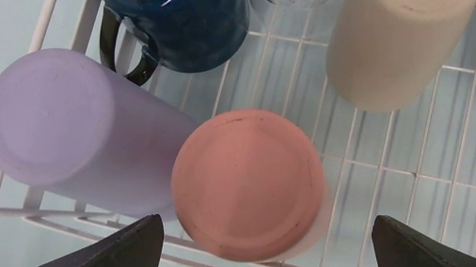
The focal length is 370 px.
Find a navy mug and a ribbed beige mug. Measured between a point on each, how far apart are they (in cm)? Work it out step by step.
Navy mug: pixel (182, 3), depth ≈ 20.8 cm
Ribbed beige mug: pixel (408, 6), depth ≈ 16.9 cm
Difference in the image plane ≈ 11.5 cm
Depth difference = 20.8 - 16.9 = 3.9 cm
Straight-line distance = √(difference in the image plane² + depth difference²) = √(11.5² + 3.9²) = 12.1 cm
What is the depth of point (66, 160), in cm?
14.9
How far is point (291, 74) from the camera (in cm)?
32.3
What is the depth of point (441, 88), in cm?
31.0
